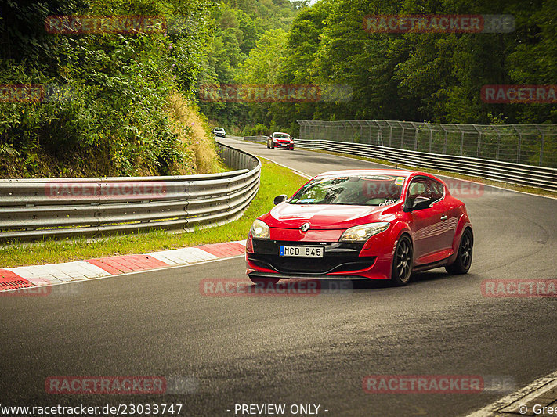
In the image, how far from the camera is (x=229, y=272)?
10.1m

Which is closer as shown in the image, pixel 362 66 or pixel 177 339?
pixel 177 339

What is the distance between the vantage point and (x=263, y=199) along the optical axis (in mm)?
22405

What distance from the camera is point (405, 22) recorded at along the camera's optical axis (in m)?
56.6

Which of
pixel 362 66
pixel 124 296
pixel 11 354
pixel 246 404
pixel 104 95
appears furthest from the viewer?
pixel 362 66

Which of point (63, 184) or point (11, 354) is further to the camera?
point (63, 184)

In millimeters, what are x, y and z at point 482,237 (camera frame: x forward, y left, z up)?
(15656, -4595, -652)

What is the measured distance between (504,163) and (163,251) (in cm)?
2649

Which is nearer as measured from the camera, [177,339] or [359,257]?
[177,339]

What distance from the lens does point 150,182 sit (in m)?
12.9

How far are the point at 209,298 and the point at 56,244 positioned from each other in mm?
4207

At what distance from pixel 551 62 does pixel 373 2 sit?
33.4m

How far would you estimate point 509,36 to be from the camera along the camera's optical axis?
1802 inches

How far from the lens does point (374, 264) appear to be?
829cm

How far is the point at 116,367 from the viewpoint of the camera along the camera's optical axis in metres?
5.05

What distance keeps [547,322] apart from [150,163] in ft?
42.9

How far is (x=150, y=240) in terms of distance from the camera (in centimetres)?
1259

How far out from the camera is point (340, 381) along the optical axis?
188 inches

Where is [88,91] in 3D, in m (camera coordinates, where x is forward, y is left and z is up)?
(15.37, 4.19, 2.58)

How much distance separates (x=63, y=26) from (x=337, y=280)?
32.5 feet

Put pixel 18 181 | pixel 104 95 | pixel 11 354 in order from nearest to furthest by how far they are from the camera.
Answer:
1. pixel 11 354
2. pixel 18 181
3. pixel 104 95

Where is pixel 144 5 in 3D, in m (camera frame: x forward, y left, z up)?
(19.57, 3.77, 5.70)

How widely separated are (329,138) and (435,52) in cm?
1361
